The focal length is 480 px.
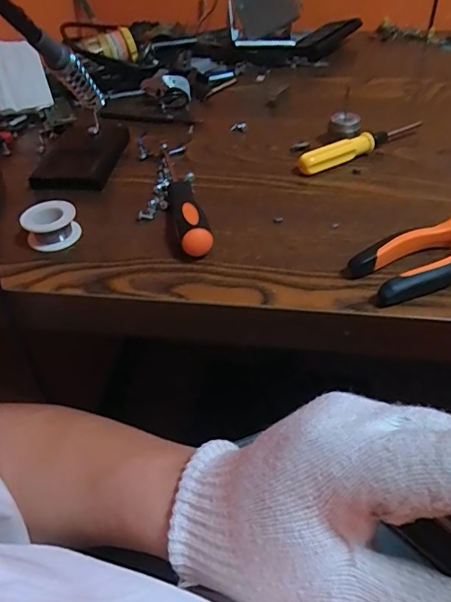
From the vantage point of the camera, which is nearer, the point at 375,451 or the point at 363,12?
the point at 375,451

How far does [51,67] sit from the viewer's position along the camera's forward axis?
425 mm

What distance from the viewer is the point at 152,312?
1.144ft

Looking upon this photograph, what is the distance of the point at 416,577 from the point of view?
0.548ft

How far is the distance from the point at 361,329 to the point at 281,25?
1.686 ft

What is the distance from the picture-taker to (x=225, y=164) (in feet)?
1.596

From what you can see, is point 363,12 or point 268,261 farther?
point 363,12

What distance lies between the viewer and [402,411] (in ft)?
0.582

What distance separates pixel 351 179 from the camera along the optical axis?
0.444 metres

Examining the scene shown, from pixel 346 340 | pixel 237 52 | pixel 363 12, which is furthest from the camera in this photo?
pixel 363 12

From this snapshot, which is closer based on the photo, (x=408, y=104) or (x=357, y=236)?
(x=357, y=236)

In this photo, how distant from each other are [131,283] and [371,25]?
0.648 m

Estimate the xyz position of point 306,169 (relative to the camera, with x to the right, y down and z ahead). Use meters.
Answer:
(0.075, -0.122, 0.442)

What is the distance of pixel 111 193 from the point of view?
1.481 ft

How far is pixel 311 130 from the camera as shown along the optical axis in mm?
514

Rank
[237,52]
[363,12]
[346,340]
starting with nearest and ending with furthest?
[346,340]
[237,52]
[363,12]

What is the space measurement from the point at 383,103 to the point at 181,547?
1.721ft

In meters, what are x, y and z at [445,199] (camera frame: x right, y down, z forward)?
(0.188, -0.086, 0.407)

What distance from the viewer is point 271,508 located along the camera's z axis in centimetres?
17.4

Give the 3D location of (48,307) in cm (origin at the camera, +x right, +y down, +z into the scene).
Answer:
(-13.5, 0.5, 36.5)

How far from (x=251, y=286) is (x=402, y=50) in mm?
564

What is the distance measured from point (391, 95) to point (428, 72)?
10.2 centimetres

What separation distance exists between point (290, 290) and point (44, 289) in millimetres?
181
